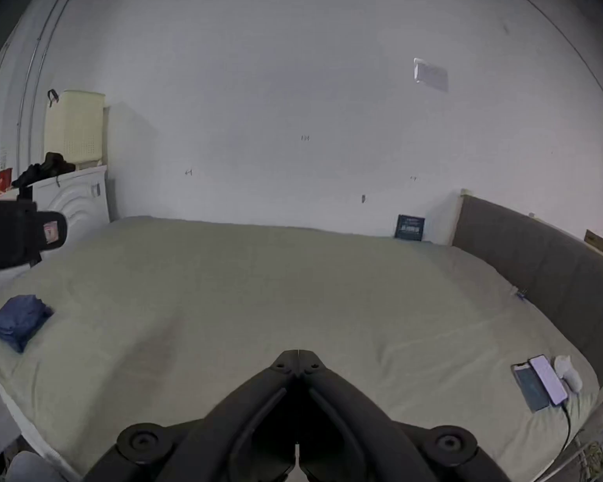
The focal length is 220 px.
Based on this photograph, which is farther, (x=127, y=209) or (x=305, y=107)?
(x=127, y=209)

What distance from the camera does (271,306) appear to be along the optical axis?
50.3cm

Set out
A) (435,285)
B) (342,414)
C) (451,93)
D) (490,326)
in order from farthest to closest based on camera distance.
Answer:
(451,93), (435,285), (490,326), (342,414)

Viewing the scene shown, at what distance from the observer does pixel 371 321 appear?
0.476 metres

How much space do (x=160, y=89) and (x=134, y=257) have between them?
3.390ft

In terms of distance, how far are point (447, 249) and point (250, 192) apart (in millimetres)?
1071

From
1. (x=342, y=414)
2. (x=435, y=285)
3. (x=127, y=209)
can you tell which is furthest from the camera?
(x=127, y=209)

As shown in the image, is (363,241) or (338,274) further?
(363,241)

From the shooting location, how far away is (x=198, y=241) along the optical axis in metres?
0.850

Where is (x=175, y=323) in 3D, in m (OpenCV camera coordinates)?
(-0.268, 0.172, 0.401)

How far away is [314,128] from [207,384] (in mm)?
1116

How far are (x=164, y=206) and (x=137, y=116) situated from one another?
2.053ft

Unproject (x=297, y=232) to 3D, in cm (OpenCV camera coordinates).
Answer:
(-2.0, -4.4, 107.3)

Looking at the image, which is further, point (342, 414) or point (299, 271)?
point (299, 271)

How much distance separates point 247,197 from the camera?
116.2cm

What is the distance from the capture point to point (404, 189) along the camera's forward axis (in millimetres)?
1118

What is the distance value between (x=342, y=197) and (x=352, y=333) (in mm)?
837

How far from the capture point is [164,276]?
0.563 metres

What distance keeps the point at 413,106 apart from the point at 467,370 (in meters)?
1.206

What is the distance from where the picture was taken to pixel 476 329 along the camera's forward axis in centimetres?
42.8

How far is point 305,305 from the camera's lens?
52.1 cm

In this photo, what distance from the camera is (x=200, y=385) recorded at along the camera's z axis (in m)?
0.283

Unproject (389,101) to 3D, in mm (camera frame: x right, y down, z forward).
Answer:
(455, -738, 964)
